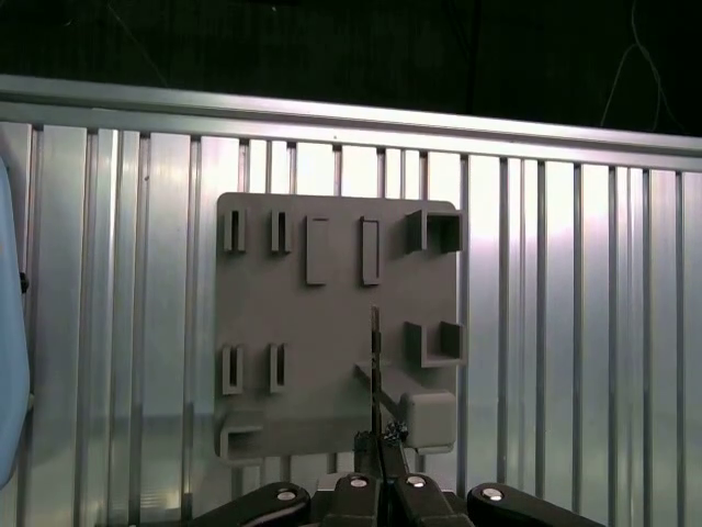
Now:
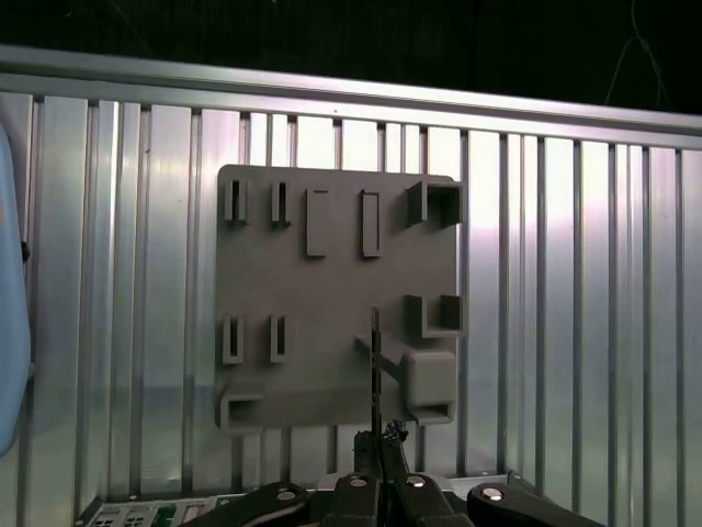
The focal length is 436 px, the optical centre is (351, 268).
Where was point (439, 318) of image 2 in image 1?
[439, 344]
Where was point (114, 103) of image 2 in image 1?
[113, 131]
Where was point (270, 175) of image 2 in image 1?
[269, 203]
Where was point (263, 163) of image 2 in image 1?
[263, 189]
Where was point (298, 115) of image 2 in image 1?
[298, 141]
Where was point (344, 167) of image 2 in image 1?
[344, 193]
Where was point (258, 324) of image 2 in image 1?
[257, 353]
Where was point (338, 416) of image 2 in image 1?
[337, 443]
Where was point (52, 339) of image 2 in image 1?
[51, 369]
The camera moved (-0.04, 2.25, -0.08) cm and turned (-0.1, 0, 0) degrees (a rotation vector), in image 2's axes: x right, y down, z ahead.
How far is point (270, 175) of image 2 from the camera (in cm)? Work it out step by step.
Match in image 1: (269, 203)
Lens distortion: small
Without the rotation = (269, 203) rotated by (0.1, 0, 0) degrees = (269, 202)
Disparity in y = 202 - 175 = 27 px
Pixels from centre = 202 - 268 = -66 px
Depth = (focal length * move down - pixels from centre * move ahead) / disparity = (436 * 2.25 - (-66) * (-0.08)) / 27 = (981 - 5.28) / 27 = 975.72 / 27 = 36.1 cm
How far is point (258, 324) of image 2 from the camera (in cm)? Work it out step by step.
Match in image 1: (257, 353)
Lens distortion: small
Without the rotation = (257, 353) rotated by (0.1, 0, 0) degrees = (257, 352)
Disparity in y = 352 - 324 = 28 px
Pixels from centre = 352 - 268 = 84 px
Depth = (focal length * move down - pixels from centre * move ahead) / disparity = (436 * 2.25 - 84 * (-0.08)) / 28 = (981 - (-6.72)) / 28 = 987.72 / 28 = 35.3 cm
